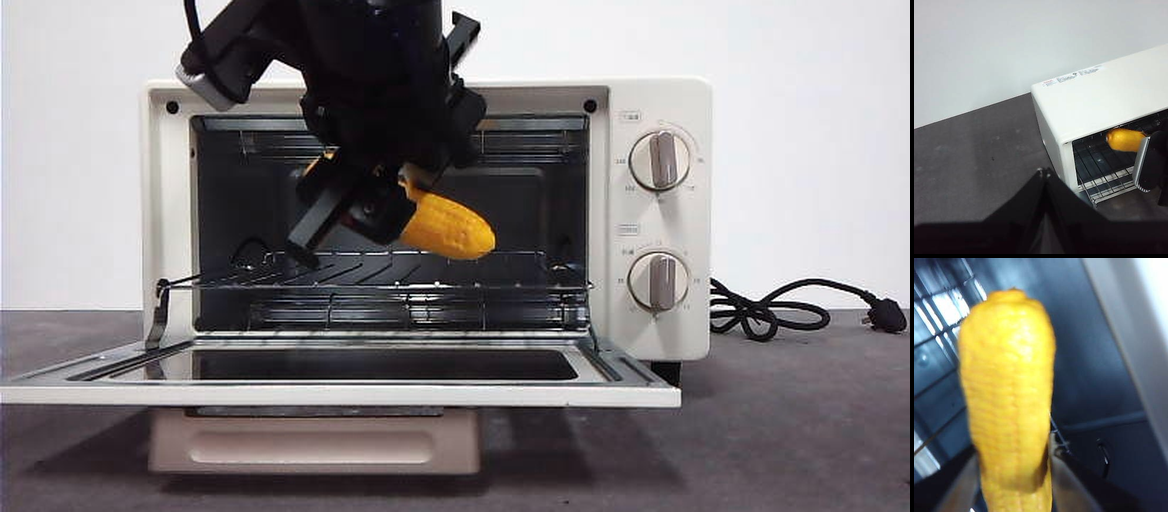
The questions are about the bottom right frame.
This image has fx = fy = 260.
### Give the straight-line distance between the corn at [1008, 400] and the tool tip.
4.3 centimeters.

